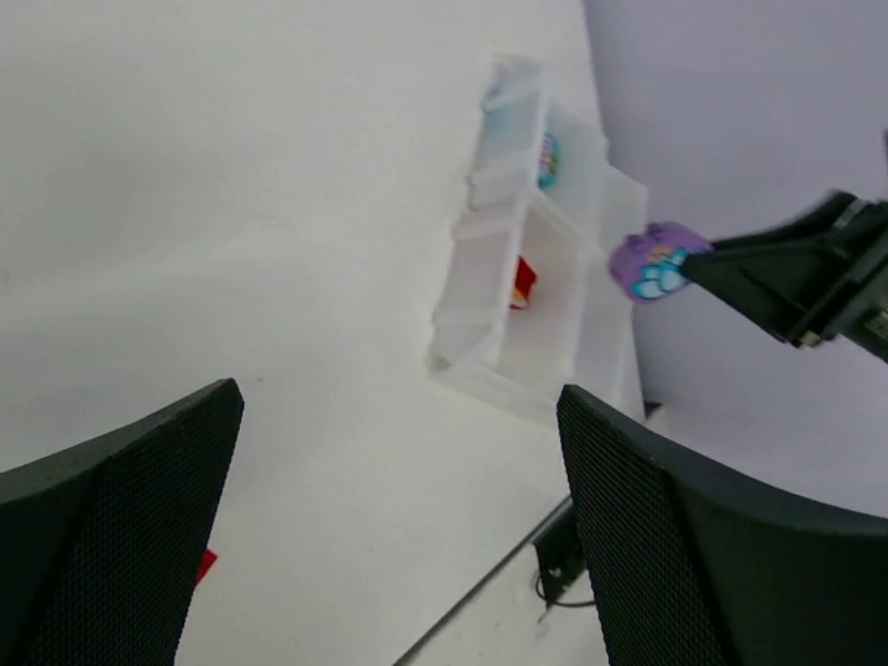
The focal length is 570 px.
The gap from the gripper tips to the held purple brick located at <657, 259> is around 0.297 m.
